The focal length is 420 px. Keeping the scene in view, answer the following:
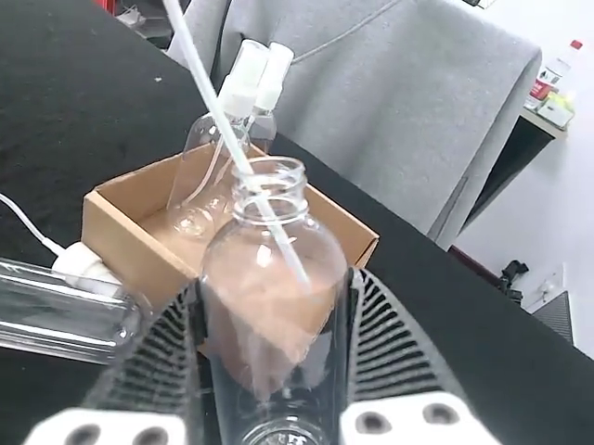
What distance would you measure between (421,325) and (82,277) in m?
0.253

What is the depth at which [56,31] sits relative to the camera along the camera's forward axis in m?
0.462

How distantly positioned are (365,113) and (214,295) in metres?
0.522

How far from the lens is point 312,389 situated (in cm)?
13.0

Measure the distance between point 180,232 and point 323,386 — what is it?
0.210 metres

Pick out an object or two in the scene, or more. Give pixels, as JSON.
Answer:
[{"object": "clear open bottle", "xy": [270, 233]}]

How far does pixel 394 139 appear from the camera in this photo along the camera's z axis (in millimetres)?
602

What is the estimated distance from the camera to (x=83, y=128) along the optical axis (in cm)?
35.8

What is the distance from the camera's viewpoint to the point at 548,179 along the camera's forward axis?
4.450ft

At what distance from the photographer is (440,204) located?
624 millimetres

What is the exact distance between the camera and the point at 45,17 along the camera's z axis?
1.564ft

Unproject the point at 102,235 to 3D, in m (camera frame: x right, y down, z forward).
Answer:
(-0.111, 0.011, 0.249)

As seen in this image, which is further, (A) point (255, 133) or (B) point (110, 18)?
(B) point (110, 18)

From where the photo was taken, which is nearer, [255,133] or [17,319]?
[17,319]

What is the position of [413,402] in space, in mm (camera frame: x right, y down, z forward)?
(22, 34, 77)

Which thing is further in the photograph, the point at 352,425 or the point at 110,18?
the point at 110,18

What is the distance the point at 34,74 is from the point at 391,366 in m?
0.430

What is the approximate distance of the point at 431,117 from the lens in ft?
1.883
